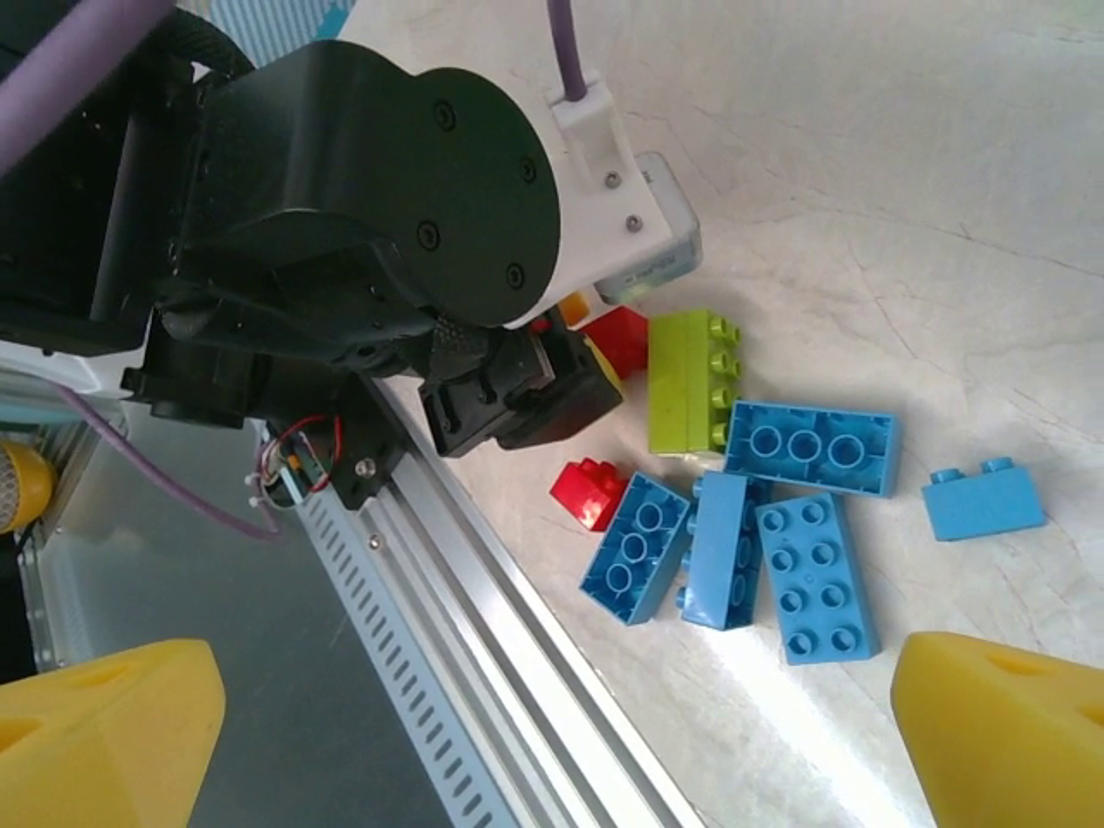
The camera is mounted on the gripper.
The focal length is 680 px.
[request] How long is the blue brick seen at column 825, row 620 please?
[reply] 6.2 cm
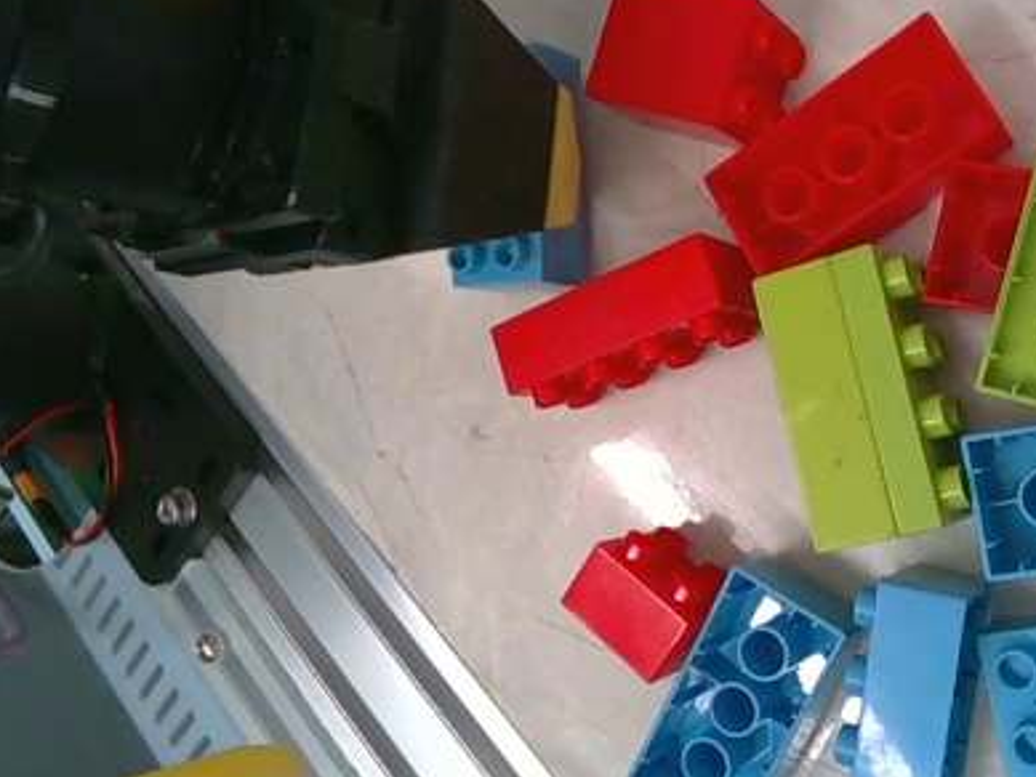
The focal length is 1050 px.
[request] How long is the long lime brick seen at column 821, row 397 please?
[reply] 6.2 cm
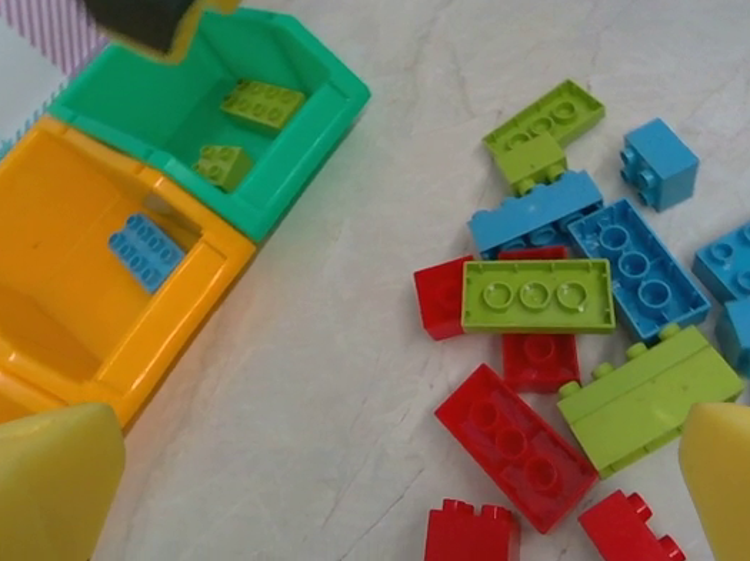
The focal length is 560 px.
[request] How long is the lime brick seen at column 545, row 297 please?
[reply] 6.5 cm
